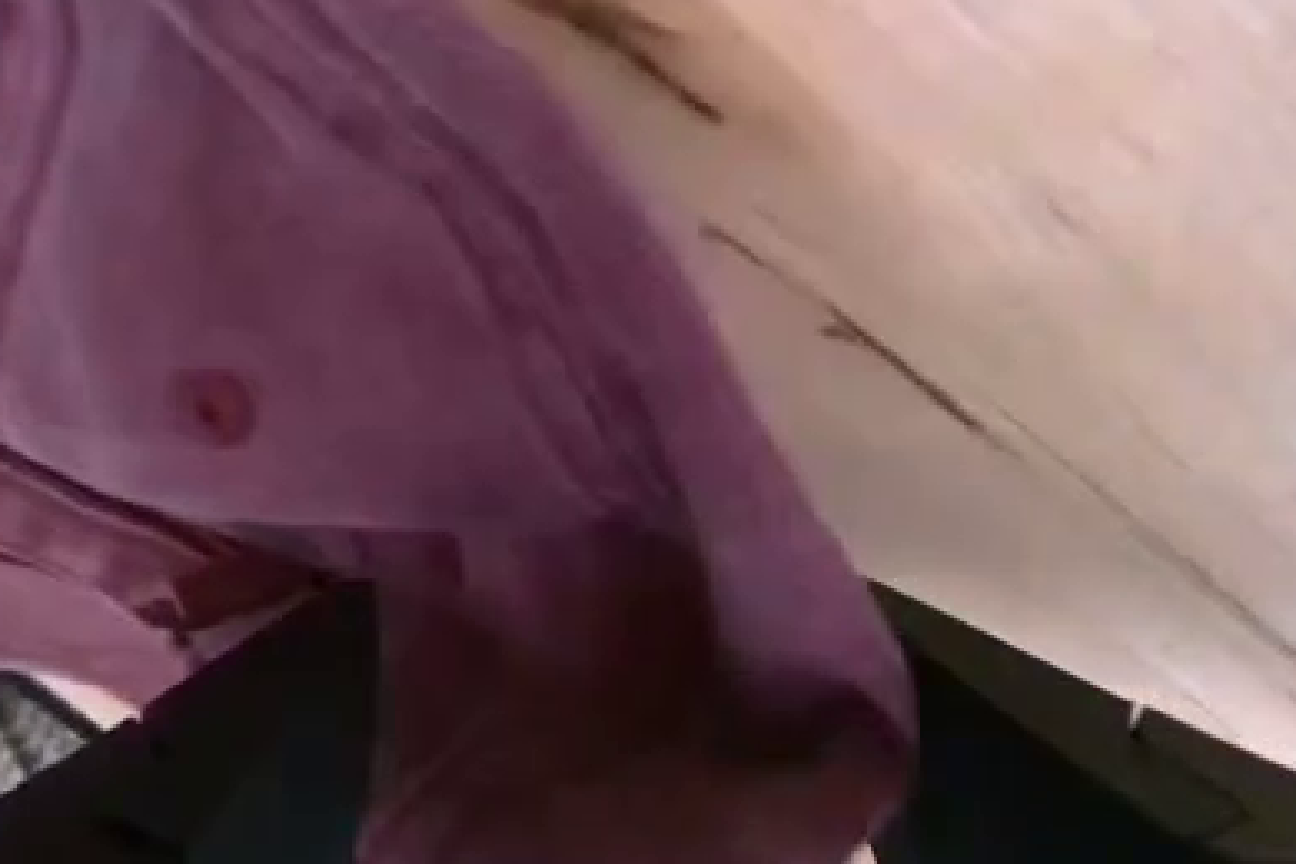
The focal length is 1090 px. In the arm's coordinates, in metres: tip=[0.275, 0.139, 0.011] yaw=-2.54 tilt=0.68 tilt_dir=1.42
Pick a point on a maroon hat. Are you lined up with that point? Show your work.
Maroon hat: at (629, 732)
Where the gripper would land if lowered straight down: (617, 619)
Error right in the picture ≈ 0.005 m
Error up in the picture ≈ -0.005 m
Picture right, in the arm's axes = (cos(yaw), sin(yaw)) = (cos(-2.54), sin(-2.54)) = (-0.824, -0.566)
Picture up, in the arm's axes = (-sin(yaw), cos(yaw)) = (0.566, -0.824)
Move = error right * picture right + error up * picture up = 0.005 * (-0.824, -0.566) + (-0.005) * (0.566, -0.824) = (-0.007, 0.001) m
Goal = tip + move = (0.275, 0.139) + (-0.007, 0.001) = (0.268, 0.140) m
Distance to move = sqrt((-0.007)^2 + 0.001^2) = 0.007 m
Lined up (within 0.02 m)? 0.007 < 0.02, so yes
